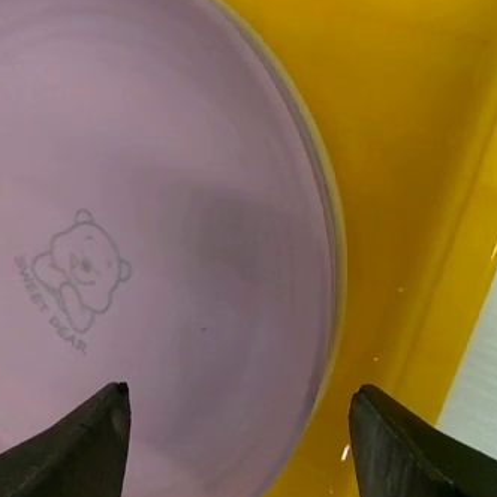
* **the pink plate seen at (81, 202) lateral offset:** 0.055 m to the left.
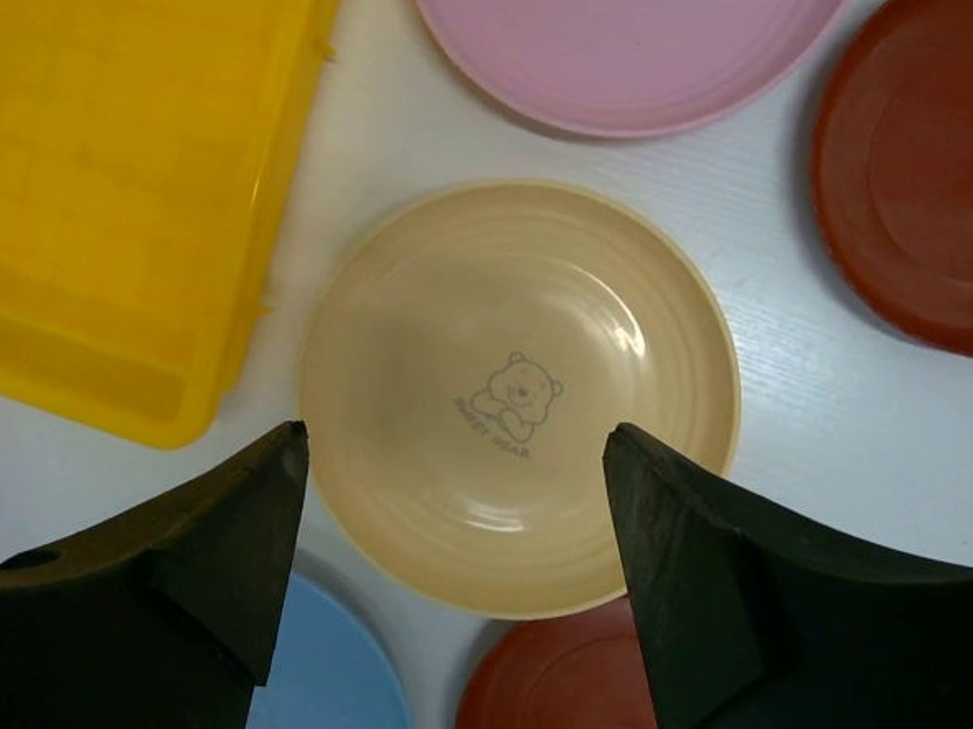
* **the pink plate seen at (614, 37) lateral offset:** 0.071 m to the right.
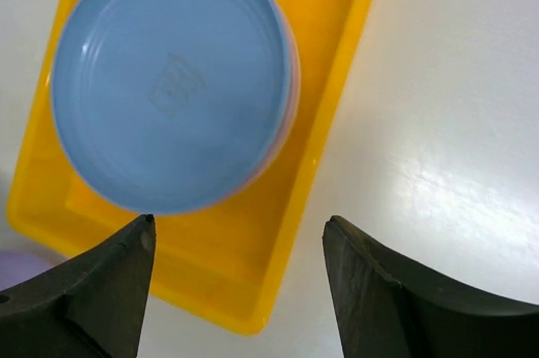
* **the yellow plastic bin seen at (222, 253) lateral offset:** 0.018 m to the left.
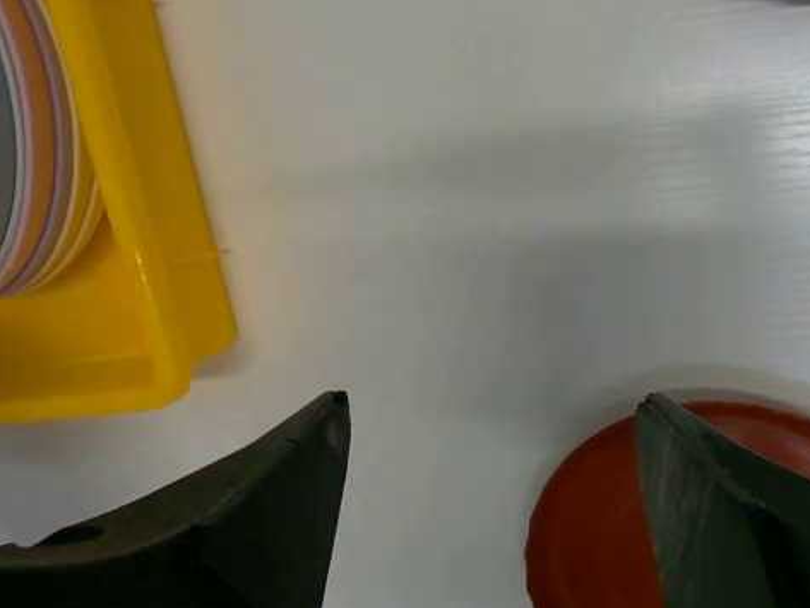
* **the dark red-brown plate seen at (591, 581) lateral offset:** 0.044 m to the right.
